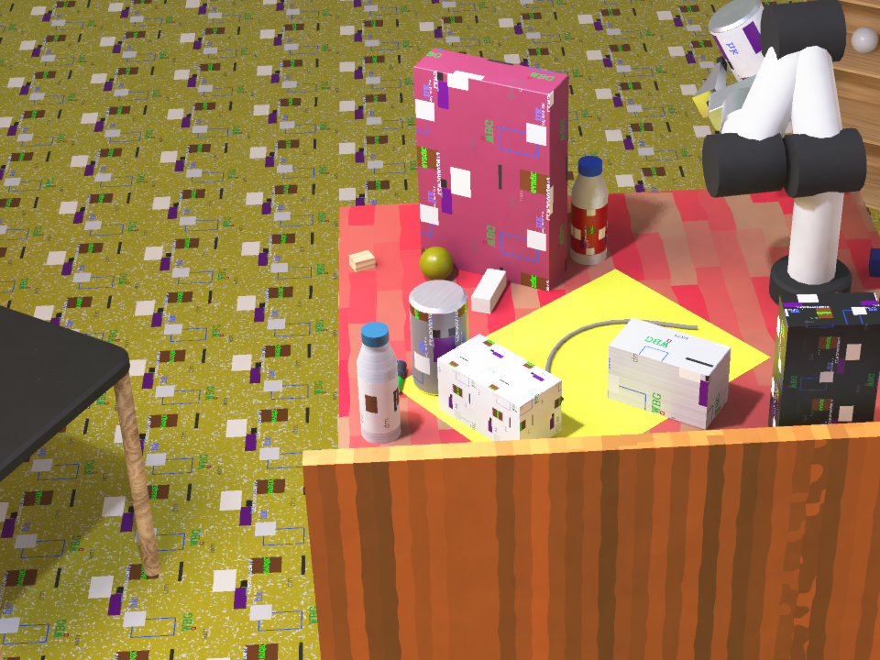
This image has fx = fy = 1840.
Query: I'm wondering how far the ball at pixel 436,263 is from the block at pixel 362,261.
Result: 0.10 m
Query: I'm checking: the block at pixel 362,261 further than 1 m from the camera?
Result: yes
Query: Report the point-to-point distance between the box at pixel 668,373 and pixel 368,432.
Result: 0.34 m
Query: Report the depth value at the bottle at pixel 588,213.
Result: 2.29 m
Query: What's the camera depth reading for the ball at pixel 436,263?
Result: 2.29 m
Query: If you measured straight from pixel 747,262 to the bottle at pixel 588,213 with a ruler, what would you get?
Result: 0.22 m
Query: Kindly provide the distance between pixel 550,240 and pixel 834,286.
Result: 0.35 m
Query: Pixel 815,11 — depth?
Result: 2.15 m
